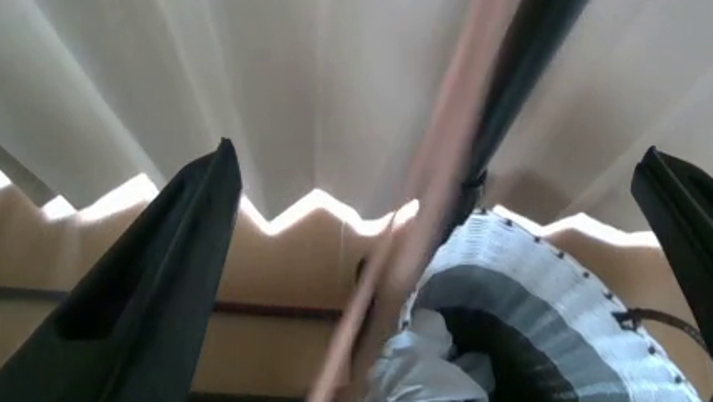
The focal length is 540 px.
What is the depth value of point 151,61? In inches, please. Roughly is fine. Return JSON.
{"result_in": 26}

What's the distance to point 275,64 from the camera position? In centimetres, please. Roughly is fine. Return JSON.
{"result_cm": 68}

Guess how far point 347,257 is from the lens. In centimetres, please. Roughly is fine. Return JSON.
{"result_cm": 104}

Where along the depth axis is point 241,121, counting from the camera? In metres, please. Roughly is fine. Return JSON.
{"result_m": 0.81}

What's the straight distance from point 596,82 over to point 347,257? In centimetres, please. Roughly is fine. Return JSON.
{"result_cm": 53}

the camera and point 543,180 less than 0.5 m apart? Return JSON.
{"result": false}

